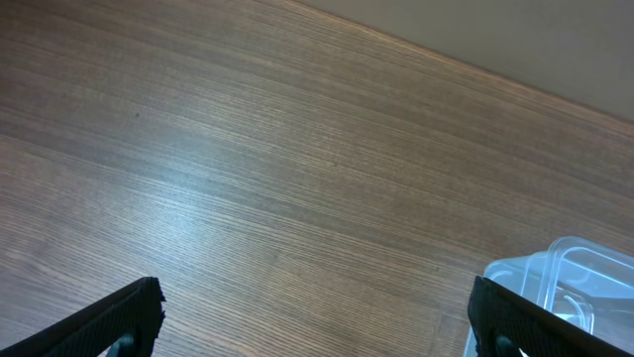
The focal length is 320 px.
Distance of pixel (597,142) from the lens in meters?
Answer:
0.370
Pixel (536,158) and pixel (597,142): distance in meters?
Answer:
0.083
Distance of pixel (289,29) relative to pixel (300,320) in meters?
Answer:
0.324
